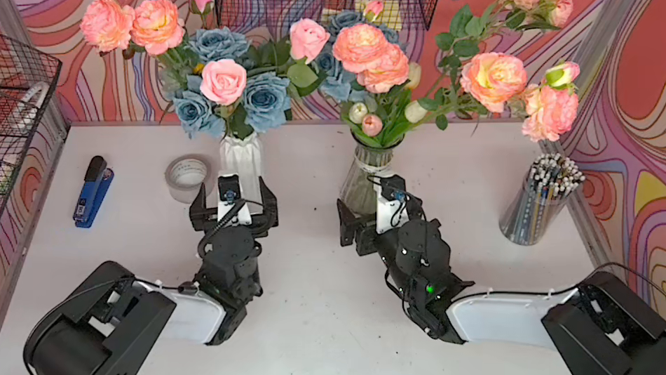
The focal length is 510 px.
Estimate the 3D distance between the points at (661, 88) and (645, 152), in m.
0.124
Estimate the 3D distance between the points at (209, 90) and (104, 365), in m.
0.333
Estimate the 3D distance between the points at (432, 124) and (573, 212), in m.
0.520
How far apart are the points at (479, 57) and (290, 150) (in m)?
0.605
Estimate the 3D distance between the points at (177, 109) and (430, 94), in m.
0.369
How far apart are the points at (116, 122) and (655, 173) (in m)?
1.140
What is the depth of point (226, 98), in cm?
65.0
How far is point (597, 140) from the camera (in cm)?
111.1
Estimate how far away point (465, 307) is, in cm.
64.6
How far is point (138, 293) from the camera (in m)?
0.549
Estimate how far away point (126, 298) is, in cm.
54.8
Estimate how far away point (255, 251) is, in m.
0.694
